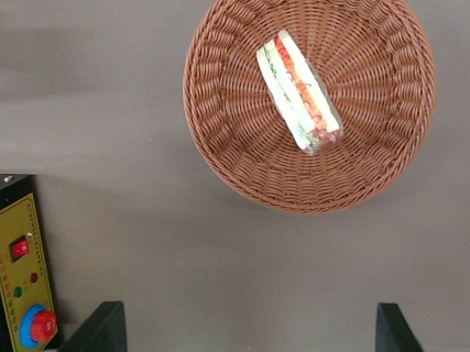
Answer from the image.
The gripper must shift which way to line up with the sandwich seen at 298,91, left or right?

right

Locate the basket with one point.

372,139

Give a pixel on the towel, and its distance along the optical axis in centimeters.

no towel in view

